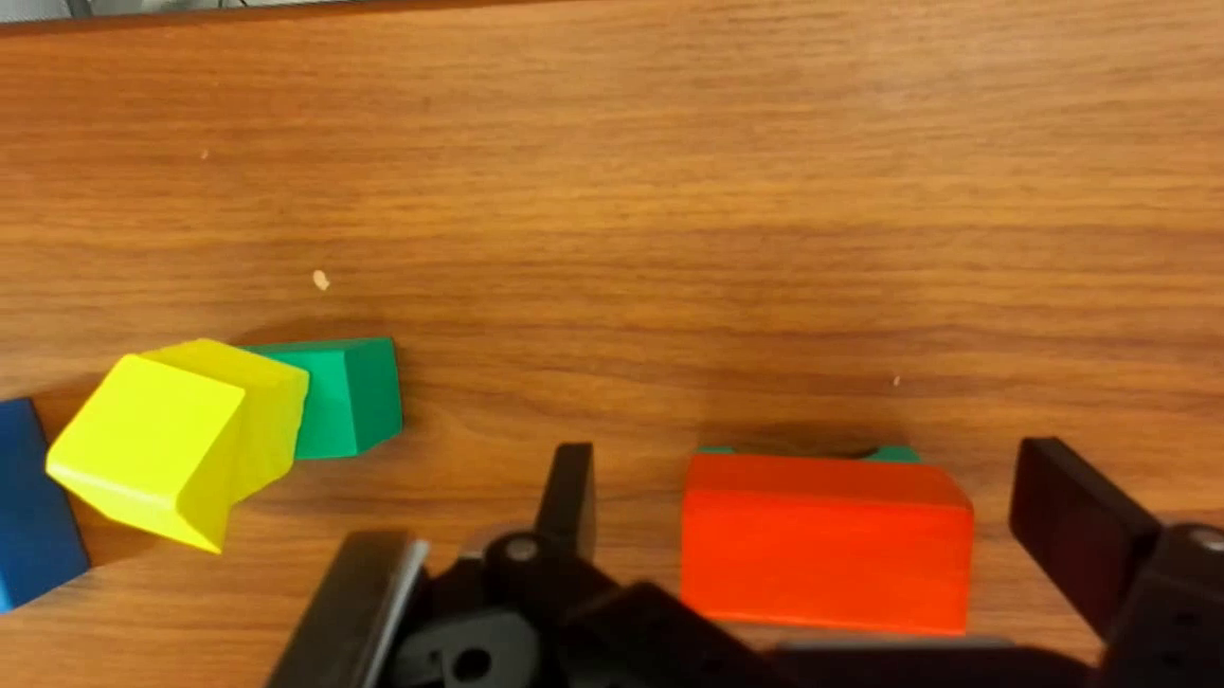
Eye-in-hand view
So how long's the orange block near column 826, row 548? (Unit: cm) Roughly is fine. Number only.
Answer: 6
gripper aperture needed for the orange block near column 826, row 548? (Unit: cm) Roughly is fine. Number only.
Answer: 4
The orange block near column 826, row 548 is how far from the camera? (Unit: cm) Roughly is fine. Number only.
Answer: 17
